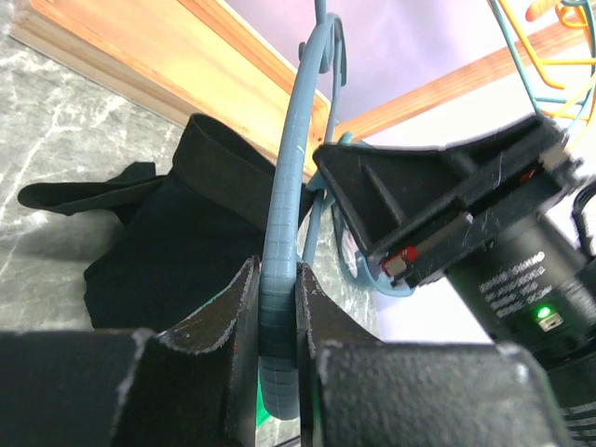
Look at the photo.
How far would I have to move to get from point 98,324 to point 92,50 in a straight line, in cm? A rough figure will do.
28 centimetres
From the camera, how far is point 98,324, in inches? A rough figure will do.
13 inches
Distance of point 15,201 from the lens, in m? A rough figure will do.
0.32 metres
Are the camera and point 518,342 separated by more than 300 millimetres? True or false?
false
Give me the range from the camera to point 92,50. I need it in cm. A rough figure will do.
37 centimetres
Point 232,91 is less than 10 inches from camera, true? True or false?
false
